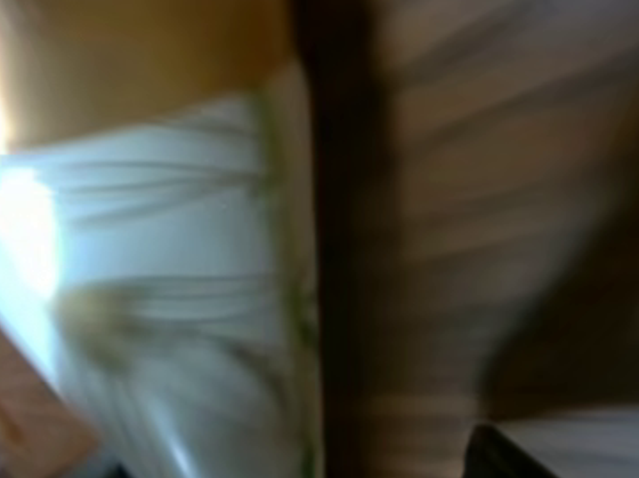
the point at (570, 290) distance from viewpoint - 3.1in
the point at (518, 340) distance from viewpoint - 3.4in
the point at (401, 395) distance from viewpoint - 4.2in
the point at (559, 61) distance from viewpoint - 2.5in
